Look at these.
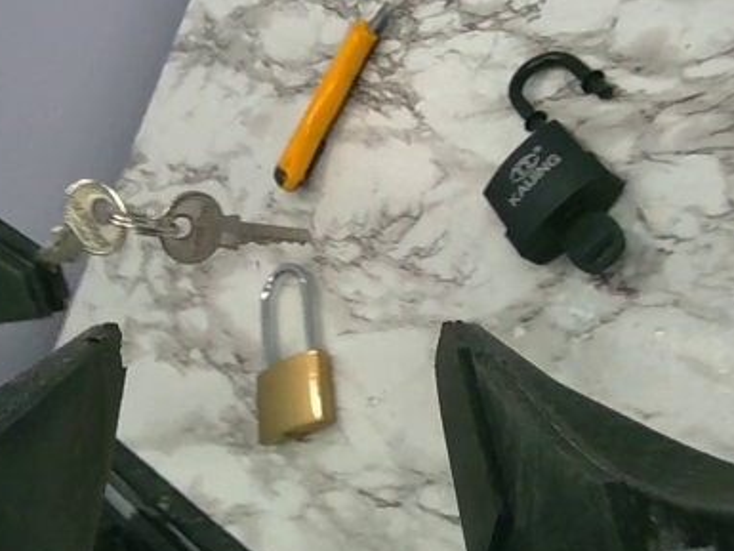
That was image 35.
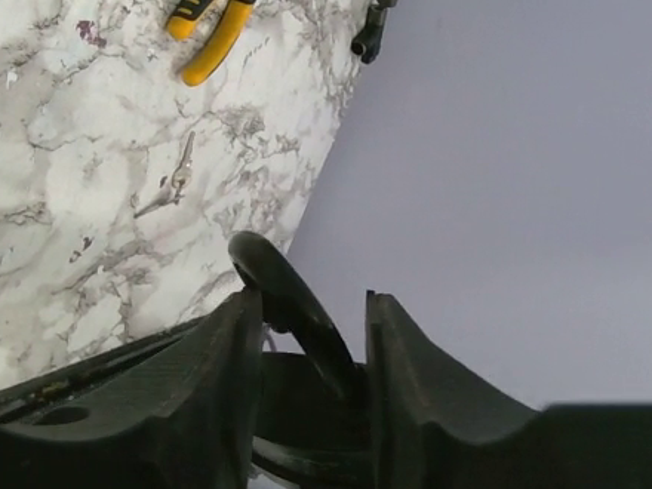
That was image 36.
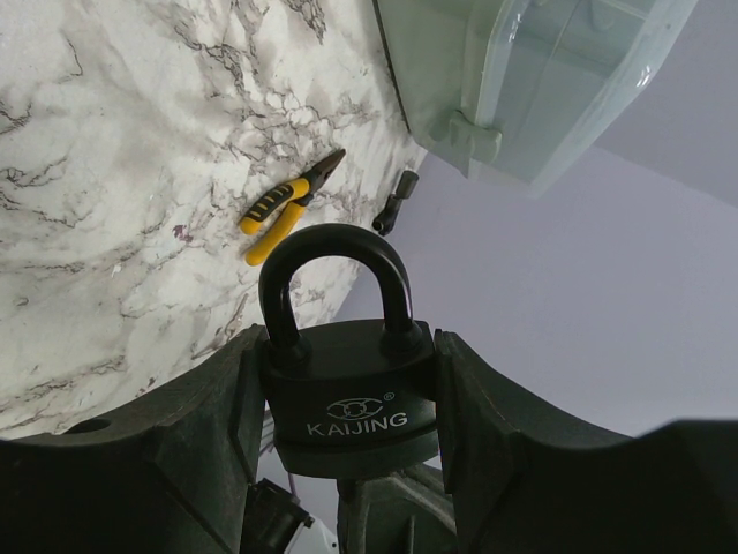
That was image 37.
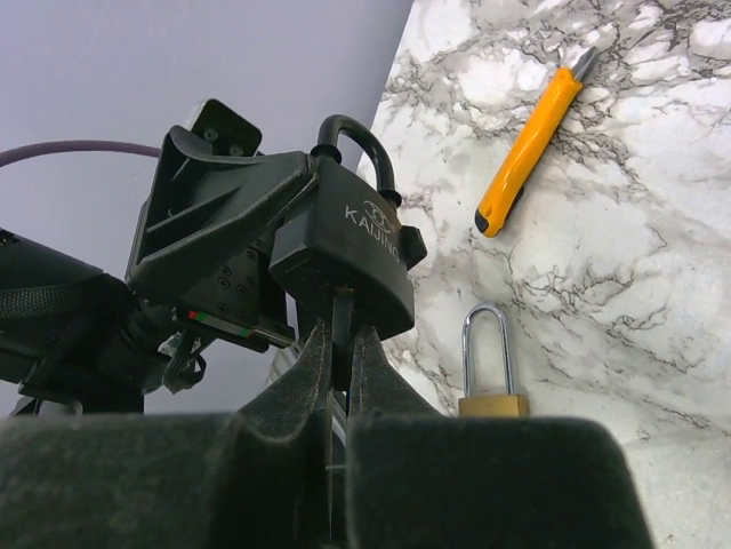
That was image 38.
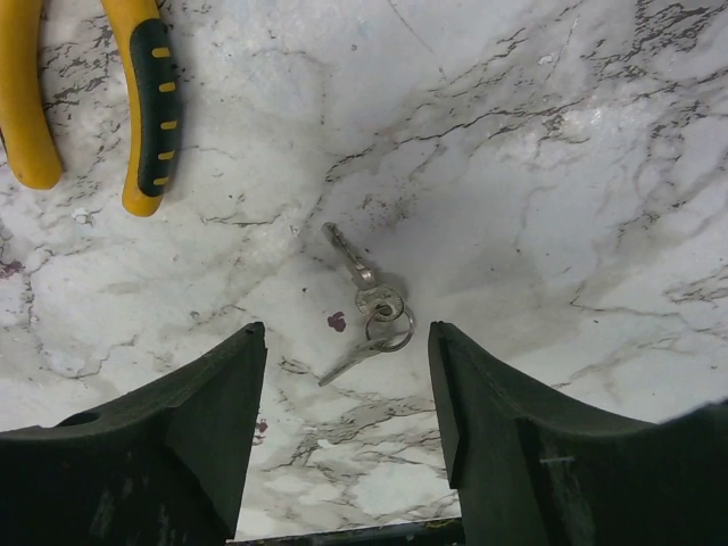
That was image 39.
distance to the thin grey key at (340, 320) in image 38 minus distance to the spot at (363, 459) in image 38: 10.6 cm
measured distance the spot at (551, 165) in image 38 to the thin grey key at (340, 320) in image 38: 25.1 cm
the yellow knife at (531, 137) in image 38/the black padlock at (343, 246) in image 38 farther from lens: The yellow knife
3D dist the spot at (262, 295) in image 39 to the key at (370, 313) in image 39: 4.4 cm
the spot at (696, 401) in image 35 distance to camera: 31.3 cm
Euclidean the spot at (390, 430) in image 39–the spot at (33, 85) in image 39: 18.9 cm
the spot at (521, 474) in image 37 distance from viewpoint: 6.0 cm
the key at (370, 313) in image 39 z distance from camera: 17.4 cm
